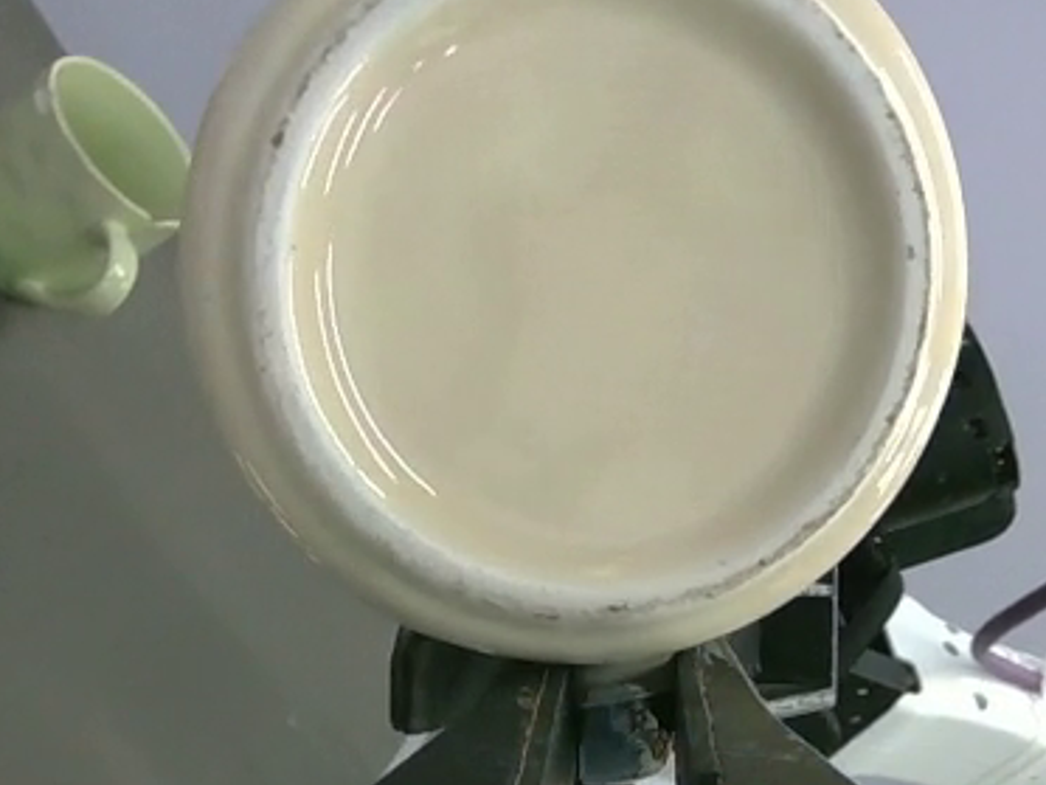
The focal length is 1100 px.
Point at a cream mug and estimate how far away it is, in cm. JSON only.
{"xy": [575, 232], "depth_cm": 11.1}
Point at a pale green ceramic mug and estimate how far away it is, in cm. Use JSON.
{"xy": [60, 184], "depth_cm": 47.4}
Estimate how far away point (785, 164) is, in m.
0.11
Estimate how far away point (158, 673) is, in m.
0.50
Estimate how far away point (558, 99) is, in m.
0.11
